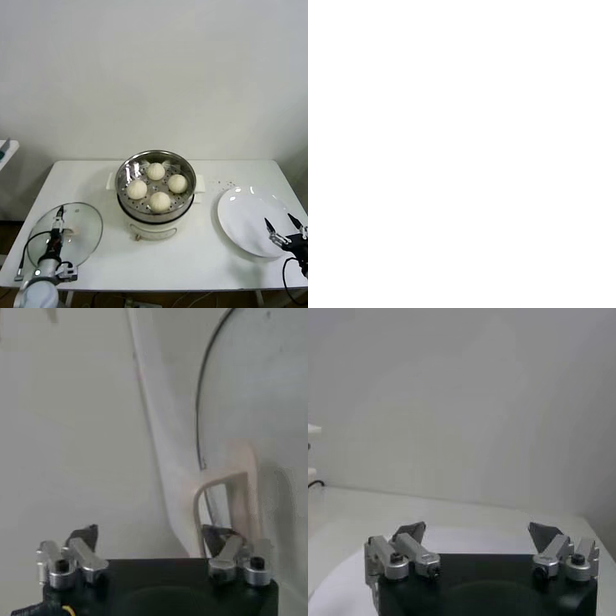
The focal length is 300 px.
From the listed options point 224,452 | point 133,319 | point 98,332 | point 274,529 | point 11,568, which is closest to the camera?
point 274,529

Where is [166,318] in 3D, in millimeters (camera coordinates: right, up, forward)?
(14, 171, 353)

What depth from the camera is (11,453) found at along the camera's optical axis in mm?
550

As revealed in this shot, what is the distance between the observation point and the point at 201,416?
1.070ft

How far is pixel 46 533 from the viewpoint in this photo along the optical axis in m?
0.599

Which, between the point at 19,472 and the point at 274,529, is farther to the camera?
the point at 19,472

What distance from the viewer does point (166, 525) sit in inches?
26.13

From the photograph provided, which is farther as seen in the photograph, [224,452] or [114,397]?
[114,397]

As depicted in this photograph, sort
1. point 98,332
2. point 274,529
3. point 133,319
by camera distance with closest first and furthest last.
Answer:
point 274,529, point 133,319, point 98,332

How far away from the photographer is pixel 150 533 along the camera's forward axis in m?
0.658

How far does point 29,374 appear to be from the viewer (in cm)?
52.9

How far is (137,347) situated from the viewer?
1.762ft

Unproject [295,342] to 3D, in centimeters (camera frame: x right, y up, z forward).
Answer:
(7.9, 6.7, 17.2)

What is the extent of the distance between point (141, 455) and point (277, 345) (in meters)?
0.445

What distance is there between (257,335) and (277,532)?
0.161m

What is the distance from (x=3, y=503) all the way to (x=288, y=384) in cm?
55.4

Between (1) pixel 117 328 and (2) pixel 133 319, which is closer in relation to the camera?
(2) pixel 133 319

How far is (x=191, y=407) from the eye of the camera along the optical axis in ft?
1.146

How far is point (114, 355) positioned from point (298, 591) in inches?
19.04

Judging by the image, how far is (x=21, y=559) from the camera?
0.598 m

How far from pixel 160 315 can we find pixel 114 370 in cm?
21.4

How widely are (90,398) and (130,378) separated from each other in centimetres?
8.7

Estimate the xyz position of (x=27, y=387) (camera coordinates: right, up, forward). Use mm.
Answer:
(-236, 139, 533)
